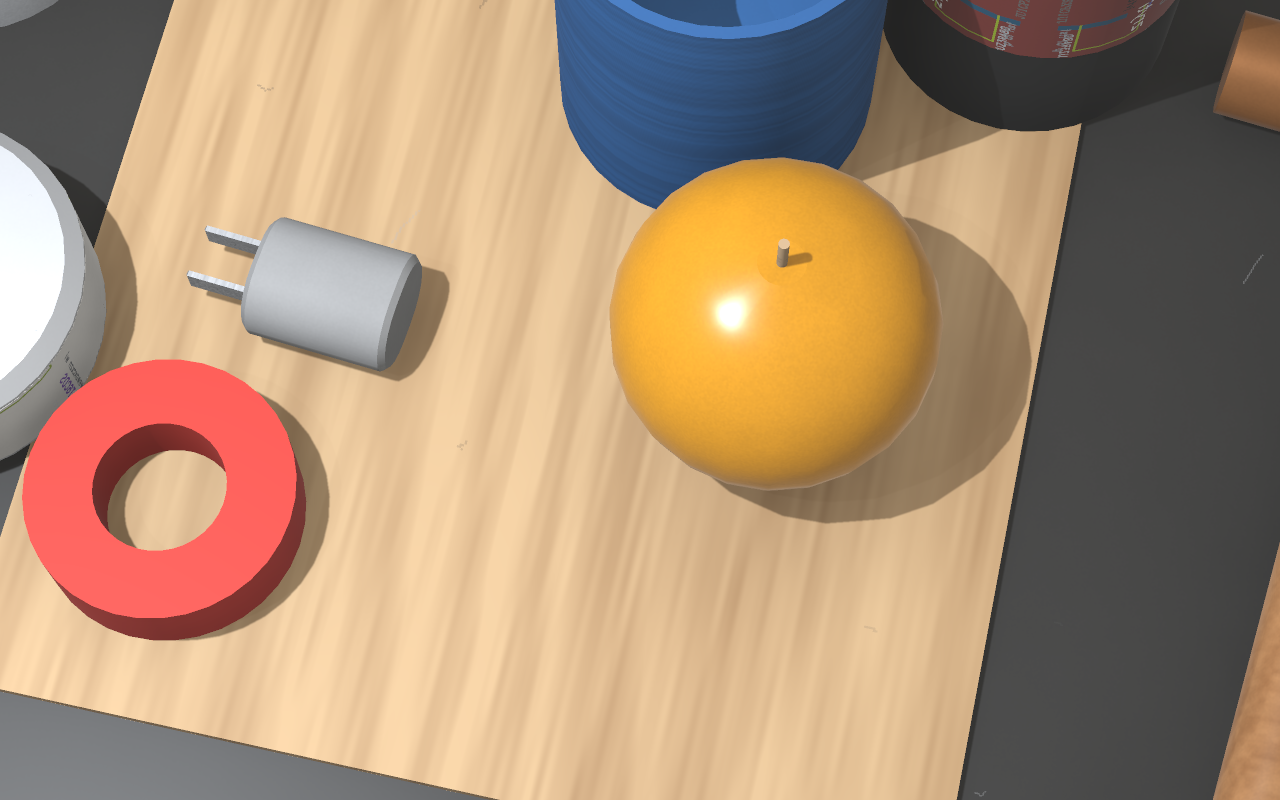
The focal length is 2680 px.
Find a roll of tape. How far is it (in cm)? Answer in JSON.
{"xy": [138, 430], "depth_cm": 64.2}
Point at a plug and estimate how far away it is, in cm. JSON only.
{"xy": [323, 291], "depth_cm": 64.7}
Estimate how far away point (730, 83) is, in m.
0.610
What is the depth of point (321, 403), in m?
0.663
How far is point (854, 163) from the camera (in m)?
0.686
